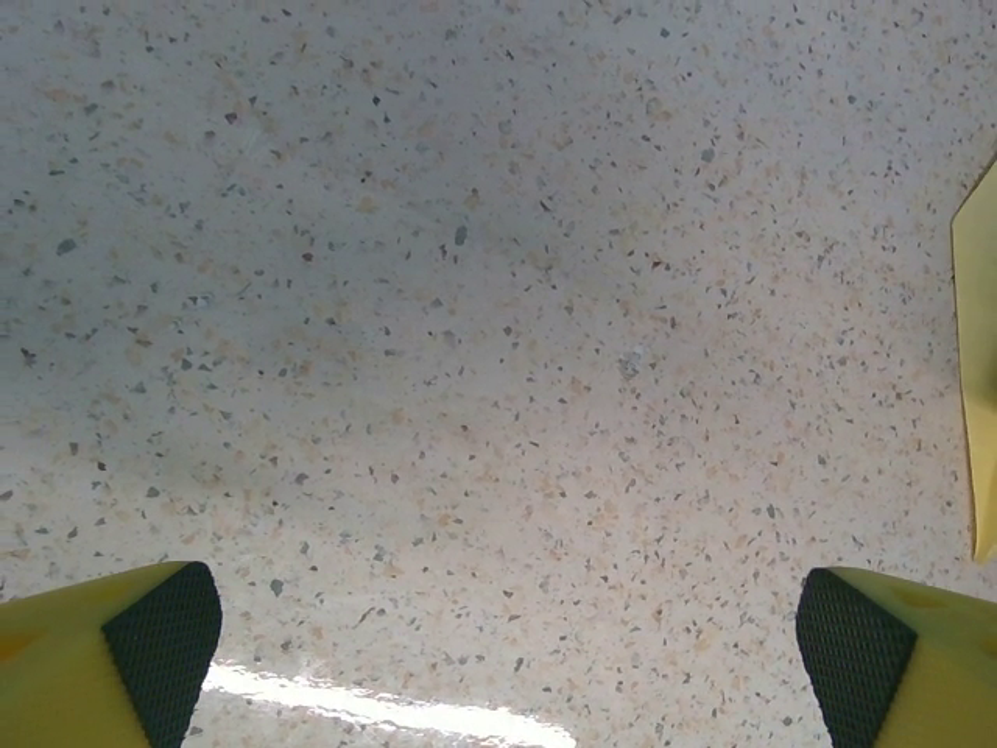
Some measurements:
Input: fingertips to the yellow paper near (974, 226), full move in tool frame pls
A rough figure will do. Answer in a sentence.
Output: In the tool frame, the yellow paper is offset from the fingertips by 0.17 m right, 0.02 m up and 0.16 m forward.
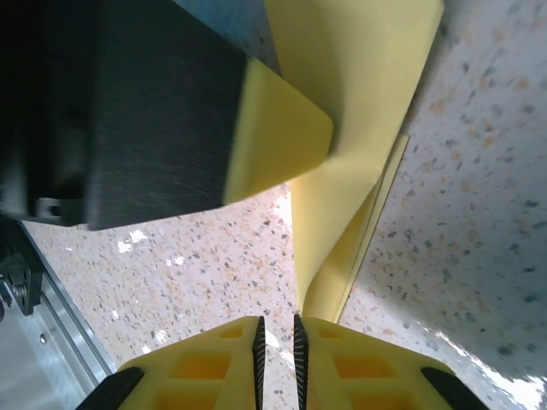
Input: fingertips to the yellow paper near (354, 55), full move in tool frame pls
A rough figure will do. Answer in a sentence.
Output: In the tool frame, the yellow paper near (354, 55) is offset from the fingertips by 0.02 m right, 0.07 m up and 0.04 m forward.
